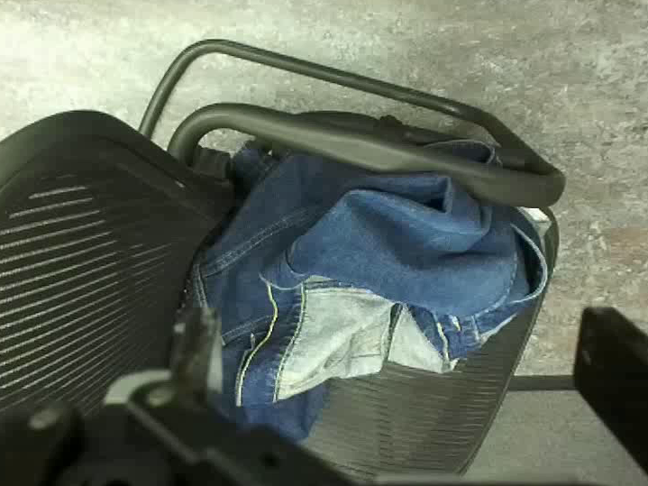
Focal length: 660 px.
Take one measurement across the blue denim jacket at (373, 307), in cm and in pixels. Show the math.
Physical size ≈ 33.5 cm
Edges: (191, 280), (501, 326)
Size in the image = √((501 − 191)² + (326 − 280)²) = 313 px
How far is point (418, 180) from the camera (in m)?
0.559
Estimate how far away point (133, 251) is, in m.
0.534
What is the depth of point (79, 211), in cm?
42.4
